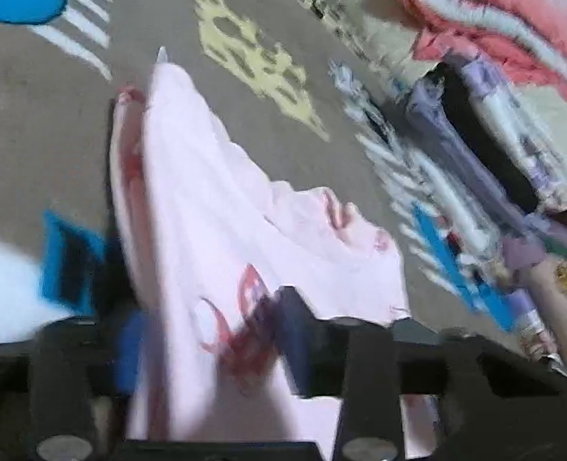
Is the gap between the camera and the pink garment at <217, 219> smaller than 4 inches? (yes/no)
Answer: No.
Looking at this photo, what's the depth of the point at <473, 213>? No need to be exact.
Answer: 26 inches.
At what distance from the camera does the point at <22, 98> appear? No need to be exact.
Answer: 6 inches.
